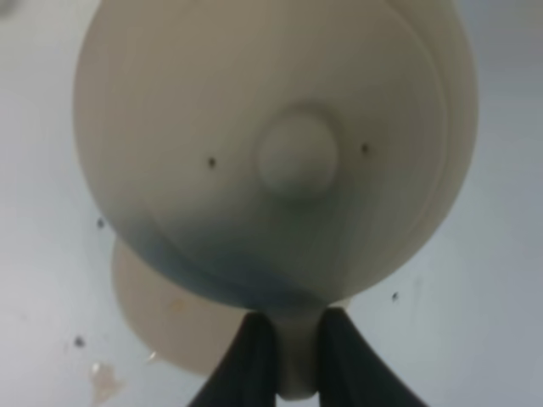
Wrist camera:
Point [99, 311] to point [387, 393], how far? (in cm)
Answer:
My estimate is 19.8 centimeters.
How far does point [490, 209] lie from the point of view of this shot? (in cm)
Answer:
26.7 centimeters.
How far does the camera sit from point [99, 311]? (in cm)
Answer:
Somewhere near 25.0 centimeters.
